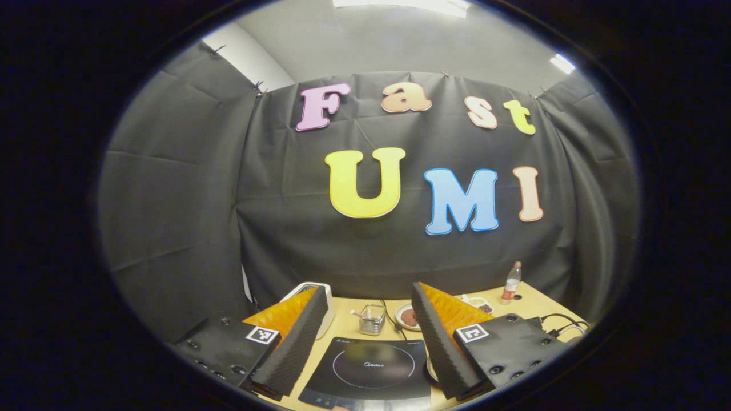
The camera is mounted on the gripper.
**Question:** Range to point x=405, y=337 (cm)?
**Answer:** 48.2 cm

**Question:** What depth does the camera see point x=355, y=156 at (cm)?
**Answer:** 81.7 cm

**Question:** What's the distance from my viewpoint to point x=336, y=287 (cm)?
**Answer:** 80.5 cm

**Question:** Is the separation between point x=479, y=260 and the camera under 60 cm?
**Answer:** no

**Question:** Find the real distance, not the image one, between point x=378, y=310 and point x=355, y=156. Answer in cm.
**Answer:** 75.7 cm

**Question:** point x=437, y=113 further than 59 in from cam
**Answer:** no

